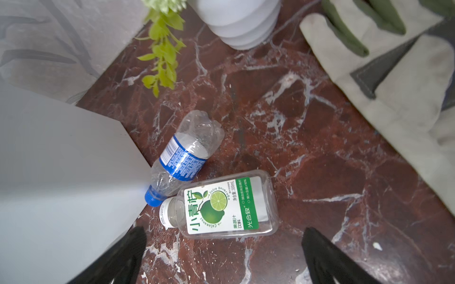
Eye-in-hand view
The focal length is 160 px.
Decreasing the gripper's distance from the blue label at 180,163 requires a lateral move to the left.
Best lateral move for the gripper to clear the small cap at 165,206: right.
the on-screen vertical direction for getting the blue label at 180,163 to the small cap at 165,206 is down
